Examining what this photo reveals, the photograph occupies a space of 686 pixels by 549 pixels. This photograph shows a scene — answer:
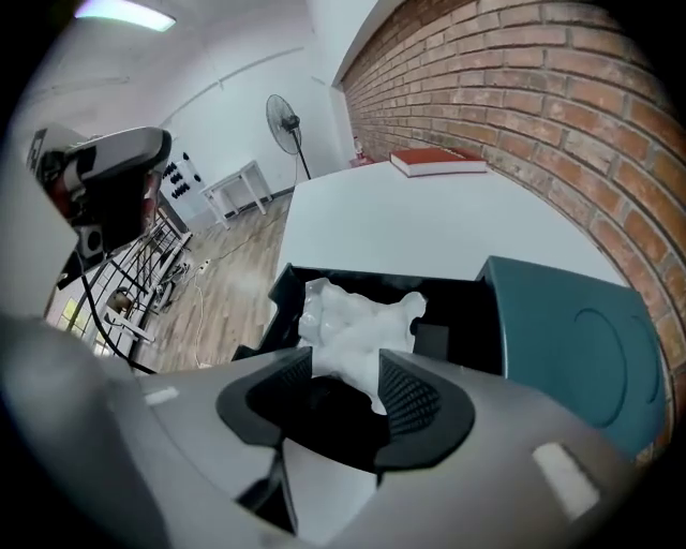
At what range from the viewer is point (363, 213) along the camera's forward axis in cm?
29.0

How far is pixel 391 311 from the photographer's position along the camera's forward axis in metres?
0.122

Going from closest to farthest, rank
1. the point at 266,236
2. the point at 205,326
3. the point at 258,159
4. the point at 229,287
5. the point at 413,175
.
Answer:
the point at 413,175, the point at 205,326, the point at 229,287, the point at 266,236, the point at 258,159

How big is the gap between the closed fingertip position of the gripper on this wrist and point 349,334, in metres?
0.021

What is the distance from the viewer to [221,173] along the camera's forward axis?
2.042 meters

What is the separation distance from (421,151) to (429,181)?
16.8 centimetres

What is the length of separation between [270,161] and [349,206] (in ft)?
8.857

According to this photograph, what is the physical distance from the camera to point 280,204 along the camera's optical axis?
2371mm

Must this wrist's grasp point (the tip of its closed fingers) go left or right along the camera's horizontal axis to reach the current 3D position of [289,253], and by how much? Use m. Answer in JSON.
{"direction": "left", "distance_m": 0.090}

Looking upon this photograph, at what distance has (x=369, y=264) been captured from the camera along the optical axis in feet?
0.695

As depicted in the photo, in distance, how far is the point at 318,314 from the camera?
0.475ft

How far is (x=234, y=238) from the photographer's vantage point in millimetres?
1998

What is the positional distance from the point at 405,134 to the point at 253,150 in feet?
7.848

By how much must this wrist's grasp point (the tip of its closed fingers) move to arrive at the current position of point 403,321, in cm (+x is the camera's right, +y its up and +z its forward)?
(5.0, 1.5, 1.0)

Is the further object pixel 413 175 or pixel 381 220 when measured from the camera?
pixel 413 175

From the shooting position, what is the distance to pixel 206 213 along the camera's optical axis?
101.63 inches

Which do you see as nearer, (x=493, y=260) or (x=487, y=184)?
(x=493, y=260)

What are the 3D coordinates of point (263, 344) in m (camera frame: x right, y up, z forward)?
(-0.073, -0.065, 0.125)

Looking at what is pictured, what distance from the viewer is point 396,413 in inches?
3.19

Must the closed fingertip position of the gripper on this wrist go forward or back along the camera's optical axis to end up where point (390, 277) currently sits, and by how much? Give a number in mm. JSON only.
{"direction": "forward", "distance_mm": 22}

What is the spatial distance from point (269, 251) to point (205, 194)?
5.418ft

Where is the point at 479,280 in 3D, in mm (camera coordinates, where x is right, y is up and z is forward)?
(101, -7, 104)

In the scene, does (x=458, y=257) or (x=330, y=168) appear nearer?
(x=458, y=257)

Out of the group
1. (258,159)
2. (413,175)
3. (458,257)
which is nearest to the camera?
(458,257)

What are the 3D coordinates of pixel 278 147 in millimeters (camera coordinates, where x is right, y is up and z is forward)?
(-1048, 1874, 1991)

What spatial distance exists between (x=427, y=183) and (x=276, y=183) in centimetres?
282.8

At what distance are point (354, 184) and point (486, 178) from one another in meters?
0.350
